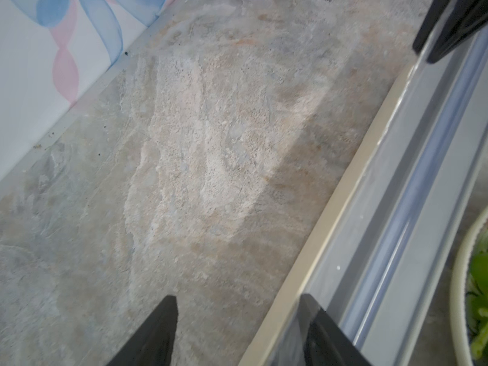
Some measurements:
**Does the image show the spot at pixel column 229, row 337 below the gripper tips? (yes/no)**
yes

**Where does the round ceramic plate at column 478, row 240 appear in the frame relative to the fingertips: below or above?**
above

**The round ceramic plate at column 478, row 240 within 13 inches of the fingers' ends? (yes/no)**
yes

